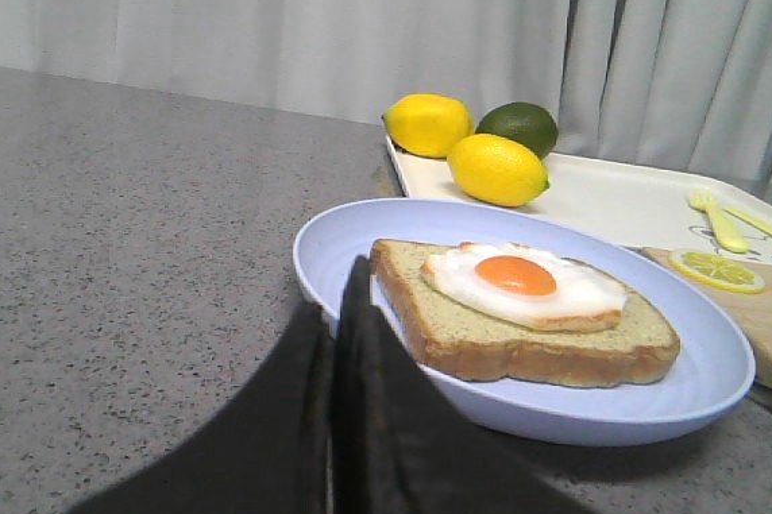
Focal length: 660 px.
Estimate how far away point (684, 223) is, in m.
0.591
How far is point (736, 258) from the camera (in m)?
0.519
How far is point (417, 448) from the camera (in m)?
0.073
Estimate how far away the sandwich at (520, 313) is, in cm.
33.6
